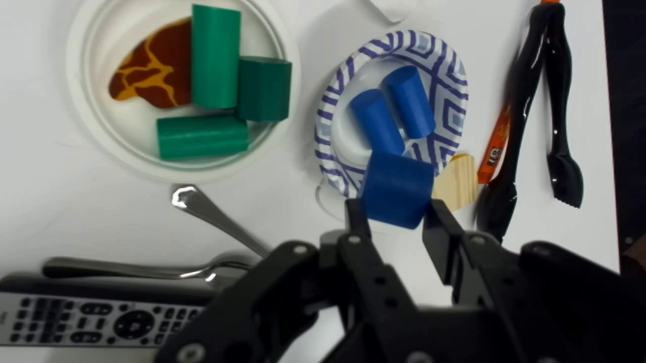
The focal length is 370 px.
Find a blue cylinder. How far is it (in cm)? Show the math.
Pixel: (402, 81)
Edges: (398, 69), (426, 136)
Size in the image = sqrt((426 - 398)^2 + (136 - 69)^2) = 73 px
Real size: about 6.3 cm
Depth = focal length * real size / size in the image = 370 * 6.3 / 73 = 31.9 cm
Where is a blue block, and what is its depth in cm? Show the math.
Pixel: (395, 189)
Edges: (362, 180), (430, 199)
Size in the image = sqrt((430 - 362)^2 + (199 - 180)^2) = 71 px
Real size: about 3.1 cm
Depth = focal length * real size / size in the image = 370 * 3.1 / 71 = 16.2 cm
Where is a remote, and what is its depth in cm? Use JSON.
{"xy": [59, 313], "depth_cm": 27.1}
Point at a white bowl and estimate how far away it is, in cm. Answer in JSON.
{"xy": [113, 24], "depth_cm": 22.1}
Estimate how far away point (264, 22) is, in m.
0.25
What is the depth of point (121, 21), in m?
0.22
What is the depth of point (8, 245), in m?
0.26
